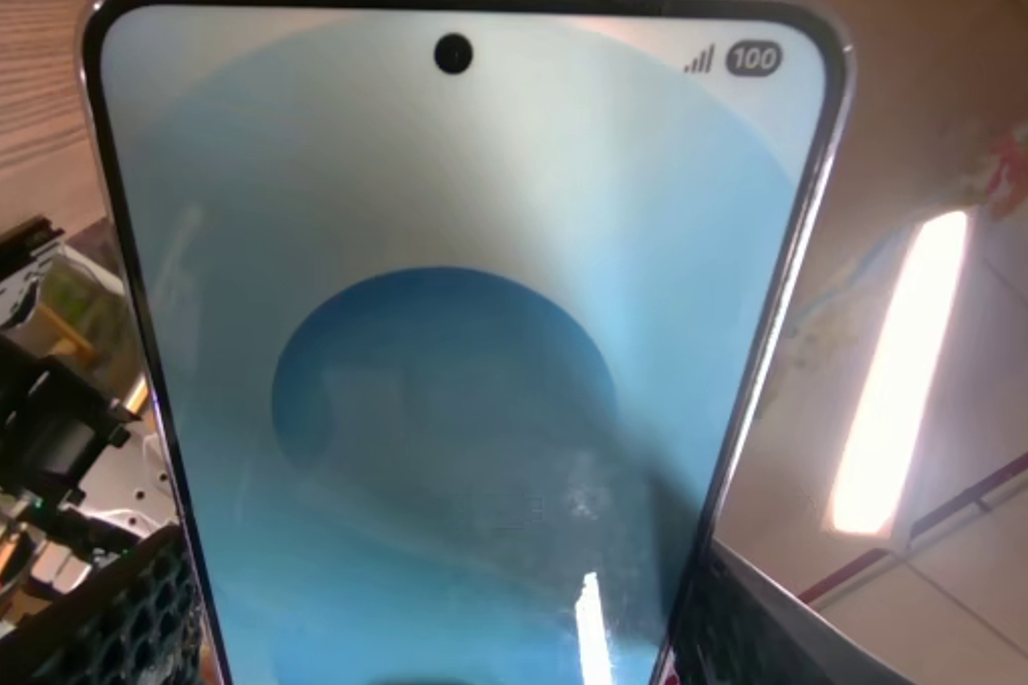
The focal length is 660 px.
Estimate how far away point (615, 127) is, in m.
0.06
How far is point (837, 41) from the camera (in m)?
0.06
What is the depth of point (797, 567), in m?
2.09
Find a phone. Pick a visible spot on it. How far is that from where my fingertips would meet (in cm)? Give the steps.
Where the fingertips would meet: pixel (434, 564), depth: about 9.5 cm
Phone: pixel (464, 188), depth: about 6.7 cm
Forward = object depth - fingertip depth = 6.7 - 9.5 = -2.8 cm
Right of the fingertips: about 0.3 cm
Down from the fingertips: about -4.9 cm
Straight-line distance = sqrt(forward^2 + right^2 + down^2) = sqrt((-2.8)^2 + 0.3^2 + (-4.9)^2) = 5.7 cm
